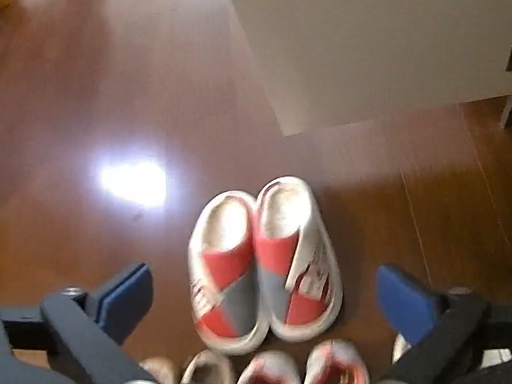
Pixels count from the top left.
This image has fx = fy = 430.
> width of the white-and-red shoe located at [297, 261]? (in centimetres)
around 11.4 centimetres
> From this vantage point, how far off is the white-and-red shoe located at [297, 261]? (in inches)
around 23.3 inches
